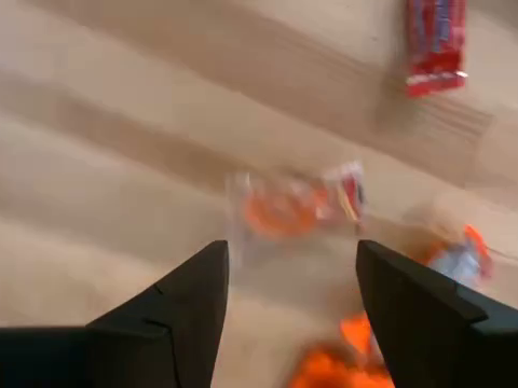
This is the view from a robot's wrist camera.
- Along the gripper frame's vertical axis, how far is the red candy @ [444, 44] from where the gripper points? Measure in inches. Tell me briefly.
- The gripper should go 2.5 in up.
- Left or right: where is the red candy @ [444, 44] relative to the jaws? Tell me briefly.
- Right for the red candy @ [444, 44].
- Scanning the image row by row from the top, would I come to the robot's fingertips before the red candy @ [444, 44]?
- No.
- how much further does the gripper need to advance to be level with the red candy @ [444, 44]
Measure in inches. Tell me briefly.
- Approx. 2.4 in.
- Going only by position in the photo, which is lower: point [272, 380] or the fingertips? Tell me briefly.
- Point [272, 380] is lower in the photo.
